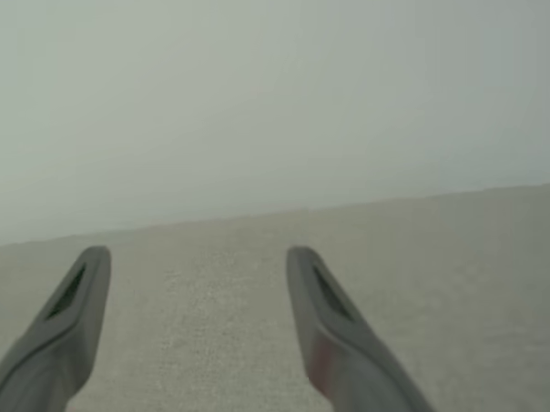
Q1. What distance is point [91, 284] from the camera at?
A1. 89mm

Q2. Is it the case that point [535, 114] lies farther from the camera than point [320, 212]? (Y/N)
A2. Y

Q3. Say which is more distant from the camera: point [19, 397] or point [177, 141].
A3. Point [177, 141]

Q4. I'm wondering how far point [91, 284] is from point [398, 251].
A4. 341mm

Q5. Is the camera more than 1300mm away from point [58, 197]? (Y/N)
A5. N

